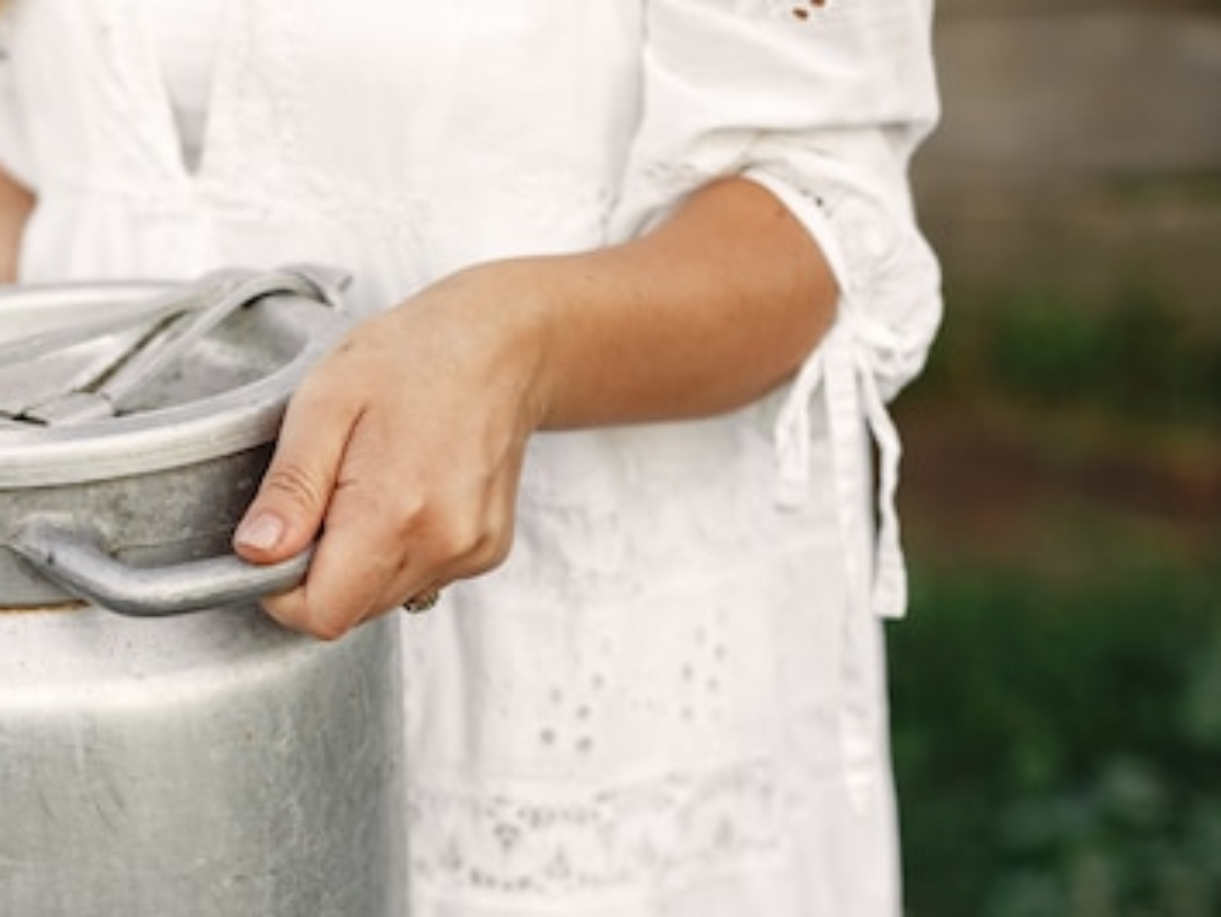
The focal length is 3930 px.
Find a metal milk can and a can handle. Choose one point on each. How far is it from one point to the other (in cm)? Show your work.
Metal milk can: at (60, 787), depth ≈ 134.4 cm
Can handle: at (143, 584), depth ≈ 129.7 cm
Gap in the image plane ≈ 7.4 cm
Depth gap = 134.4 - 129.7 = 4.7 cm
Total distance = √(gap in the image plane² + depth gap²) = √(7.4² + 4.7²) = 8.8 cm
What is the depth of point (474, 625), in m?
1.601
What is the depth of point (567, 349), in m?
1.442
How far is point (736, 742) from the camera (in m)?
1.632
